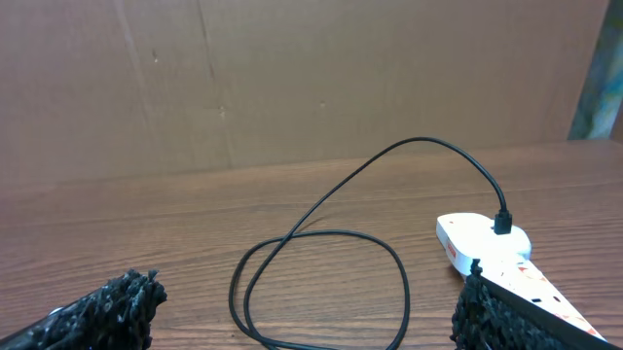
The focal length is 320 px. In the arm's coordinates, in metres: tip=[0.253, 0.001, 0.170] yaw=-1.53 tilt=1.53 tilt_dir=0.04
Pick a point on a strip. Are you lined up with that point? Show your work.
Strip: pixel (487, 242)
Going straight down, the gripper lands: below the image
Error right in the image ≈ 0.154 m
Error up in the image ≈ 0.164 m
Image right, in the arm's axes = (cos(yaw), sin(yaw)) = (cos(-1.53), sin(-1.53)) = (0.041, -0.999)
Image up, in the arm's axes = (-sin(yaw), cos(yaw)) = (0.999, 0.041)
Move = error right × image right + error up × image up = 0.154 × (0.041, -0.999) + 0.164 × (0.999, 0.041) = (0.170, -0.147) m
Target = tip + move = (0.253, 0.001) + (0.170, -0.147) = (0.423, -0.146) m
Length of the move = √(0.170² + (-0.147)²) = 0.225 m
Lined up (within 0.02 m)? 0.225 ≥ 0.02, so no
